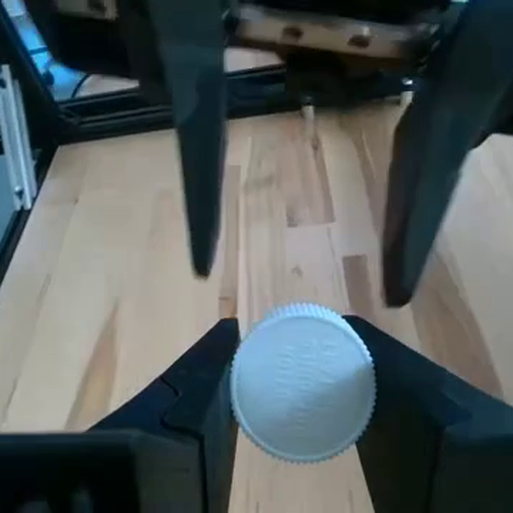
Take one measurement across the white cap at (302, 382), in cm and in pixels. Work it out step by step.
Real size ≈ 2.7 cm
Endpoints: (295, 304), (310, 462)
Size in pixels = √((310 − 295)² + (462 − 304)²) = 159 px
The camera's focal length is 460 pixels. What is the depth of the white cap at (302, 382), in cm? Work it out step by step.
Distance from the camera = focal length × real size ÷ size in pixels = 460 × 2.7 ÷ 159 = 7.8 cm
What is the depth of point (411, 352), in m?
0.085
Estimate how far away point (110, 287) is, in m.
0.404
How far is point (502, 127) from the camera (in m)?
0.149
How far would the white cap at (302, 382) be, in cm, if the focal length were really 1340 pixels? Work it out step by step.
Distance from the camera = focal length × real size ÷ size in pixels = 1340 × 2.7 ÷ 159 = 22.8 cm
